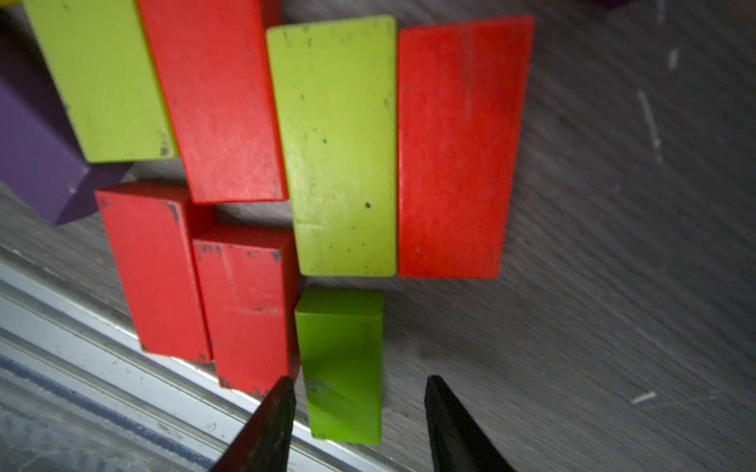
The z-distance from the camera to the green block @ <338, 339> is 3.5 in.
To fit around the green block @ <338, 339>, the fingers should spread 1.1 in.
